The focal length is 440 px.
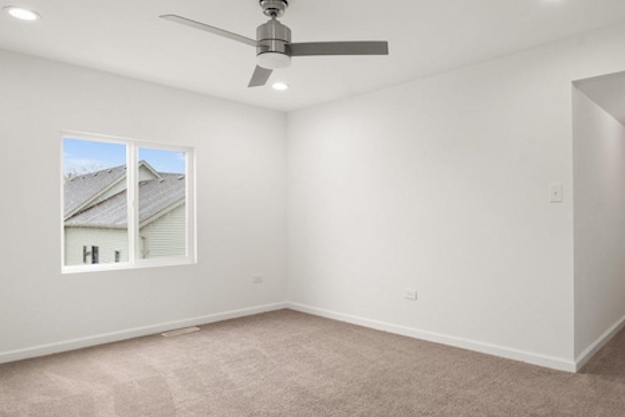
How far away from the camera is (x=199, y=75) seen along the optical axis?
14.1ft

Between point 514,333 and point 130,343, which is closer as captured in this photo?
point 514,333

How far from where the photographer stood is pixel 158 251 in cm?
478

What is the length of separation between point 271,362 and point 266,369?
15cm

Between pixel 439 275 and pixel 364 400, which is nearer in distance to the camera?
pixel 364 400

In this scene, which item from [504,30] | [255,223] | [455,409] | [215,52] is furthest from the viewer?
[255,223]

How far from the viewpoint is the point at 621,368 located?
122 inches

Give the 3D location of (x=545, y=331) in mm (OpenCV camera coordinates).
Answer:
(1801, 956, 3225)

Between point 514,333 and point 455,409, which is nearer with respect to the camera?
point 455,409

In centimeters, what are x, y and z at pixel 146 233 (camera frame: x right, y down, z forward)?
(-170, 27, 472)

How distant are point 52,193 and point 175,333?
170cm

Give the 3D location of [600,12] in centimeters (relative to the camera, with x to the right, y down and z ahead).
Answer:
(188, -128, 275)

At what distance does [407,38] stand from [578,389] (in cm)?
275

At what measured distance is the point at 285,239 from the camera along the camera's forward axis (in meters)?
5.65

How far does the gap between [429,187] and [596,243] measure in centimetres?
150

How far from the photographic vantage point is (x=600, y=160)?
12.1ft

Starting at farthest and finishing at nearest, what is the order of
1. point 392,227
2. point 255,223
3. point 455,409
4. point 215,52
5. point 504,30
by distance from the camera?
point 255,223
point 392,227
point 215,52
point 504,30
point 455,409

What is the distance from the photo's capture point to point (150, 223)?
476cm

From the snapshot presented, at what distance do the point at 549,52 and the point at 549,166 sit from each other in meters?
0.87

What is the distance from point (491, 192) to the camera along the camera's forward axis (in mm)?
3586

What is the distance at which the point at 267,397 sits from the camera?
9.38 ft

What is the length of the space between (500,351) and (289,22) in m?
3.02

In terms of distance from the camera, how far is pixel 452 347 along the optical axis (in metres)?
3.76
